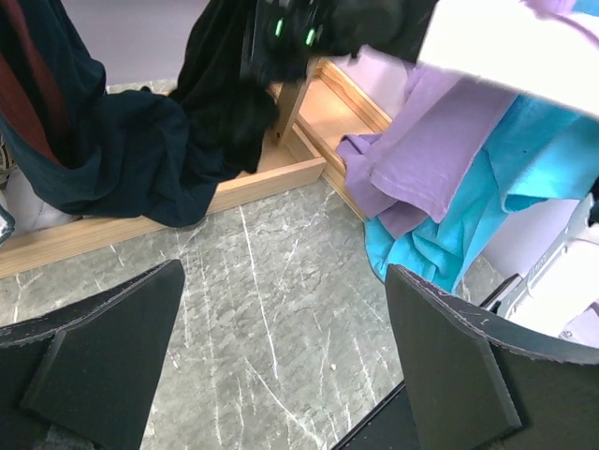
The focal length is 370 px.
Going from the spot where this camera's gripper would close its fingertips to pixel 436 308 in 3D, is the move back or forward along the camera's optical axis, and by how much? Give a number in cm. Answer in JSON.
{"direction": "back", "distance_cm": 5.3}

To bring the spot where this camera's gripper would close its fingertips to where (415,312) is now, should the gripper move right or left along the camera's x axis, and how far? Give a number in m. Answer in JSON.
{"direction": "right", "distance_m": 0.042}

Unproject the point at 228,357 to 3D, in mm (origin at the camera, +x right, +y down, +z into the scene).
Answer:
(-88, 164, 462)

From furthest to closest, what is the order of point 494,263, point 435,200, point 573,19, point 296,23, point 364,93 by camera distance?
1. point 364,93
2. point 494,263
3. point 435,200
4. point 296,23
5. point 573,19

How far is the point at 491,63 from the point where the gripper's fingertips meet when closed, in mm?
242

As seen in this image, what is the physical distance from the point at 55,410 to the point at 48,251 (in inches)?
17.58

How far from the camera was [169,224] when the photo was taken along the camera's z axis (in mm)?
487

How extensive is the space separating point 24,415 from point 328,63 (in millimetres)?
945

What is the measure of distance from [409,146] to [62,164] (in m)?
0.35

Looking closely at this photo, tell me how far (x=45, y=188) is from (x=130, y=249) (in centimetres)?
19.1

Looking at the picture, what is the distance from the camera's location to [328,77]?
0.91 metres

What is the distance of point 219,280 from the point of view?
519 millimetres

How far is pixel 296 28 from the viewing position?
335 mm

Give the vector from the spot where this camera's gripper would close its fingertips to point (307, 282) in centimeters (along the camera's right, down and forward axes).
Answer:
(2.0, 6.7, 41.5)

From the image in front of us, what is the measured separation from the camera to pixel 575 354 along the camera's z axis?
0.200 feet

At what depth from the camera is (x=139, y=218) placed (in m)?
0.48

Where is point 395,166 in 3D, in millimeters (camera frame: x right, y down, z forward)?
(115, -72, 435)

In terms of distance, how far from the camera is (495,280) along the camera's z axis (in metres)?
0.71

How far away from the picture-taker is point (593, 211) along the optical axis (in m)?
0.31

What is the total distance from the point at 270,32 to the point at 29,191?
1.144 feet

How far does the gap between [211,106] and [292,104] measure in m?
0.20

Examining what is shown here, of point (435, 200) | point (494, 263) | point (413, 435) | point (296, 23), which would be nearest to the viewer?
point (296, 23)

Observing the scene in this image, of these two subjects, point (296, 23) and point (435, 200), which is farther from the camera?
point (435, 200)

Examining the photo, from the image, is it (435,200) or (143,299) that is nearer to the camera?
(143,299)

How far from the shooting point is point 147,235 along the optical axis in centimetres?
52.4

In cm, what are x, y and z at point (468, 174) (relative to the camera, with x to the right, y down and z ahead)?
(21.0, -6.5, 45.0)
